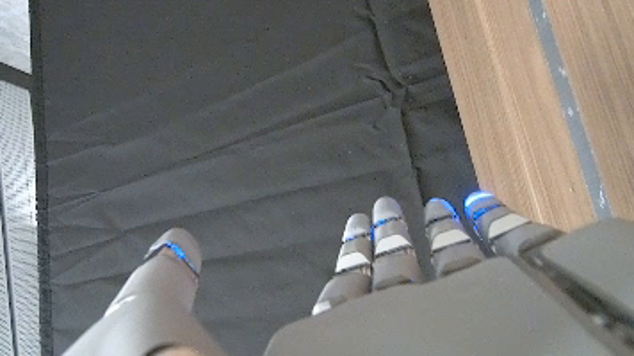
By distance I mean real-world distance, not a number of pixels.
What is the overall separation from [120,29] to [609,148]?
2.916 feet

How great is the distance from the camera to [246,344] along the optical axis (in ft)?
2.155

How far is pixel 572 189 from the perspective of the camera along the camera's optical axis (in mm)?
270

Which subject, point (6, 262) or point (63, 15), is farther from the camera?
point (6, 262)

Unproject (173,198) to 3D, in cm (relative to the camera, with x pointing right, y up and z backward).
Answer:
(-27.8, -3.7, -73.6)

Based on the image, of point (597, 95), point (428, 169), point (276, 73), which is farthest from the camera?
point (276, 73)

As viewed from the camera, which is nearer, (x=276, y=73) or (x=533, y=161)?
(x=533, y=161)

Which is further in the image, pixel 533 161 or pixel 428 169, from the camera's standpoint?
pixel 428 169

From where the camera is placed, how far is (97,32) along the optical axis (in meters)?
0.848

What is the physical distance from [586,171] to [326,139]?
17.28 inches

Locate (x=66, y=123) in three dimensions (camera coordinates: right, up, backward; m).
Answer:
(-0.558, 0.110, -0.836)

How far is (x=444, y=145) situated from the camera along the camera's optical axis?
0.601 meters

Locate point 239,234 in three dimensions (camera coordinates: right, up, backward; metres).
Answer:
(-0.140, -0.092, -0.689)

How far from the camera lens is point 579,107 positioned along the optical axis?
0.240 metres

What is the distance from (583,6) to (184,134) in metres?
0.663

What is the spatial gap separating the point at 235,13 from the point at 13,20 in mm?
1194

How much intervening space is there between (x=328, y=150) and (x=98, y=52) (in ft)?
1.876

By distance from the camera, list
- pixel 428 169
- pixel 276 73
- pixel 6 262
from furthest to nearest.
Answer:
1. pixel 6 262
2. pixel 276 73
3. pixel 428 169

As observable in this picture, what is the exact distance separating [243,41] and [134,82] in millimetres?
257

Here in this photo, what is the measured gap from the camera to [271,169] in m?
0.685

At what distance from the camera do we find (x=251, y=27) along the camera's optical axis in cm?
72.8

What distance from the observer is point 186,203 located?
72.7 cm

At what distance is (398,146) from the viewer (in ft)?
2.036
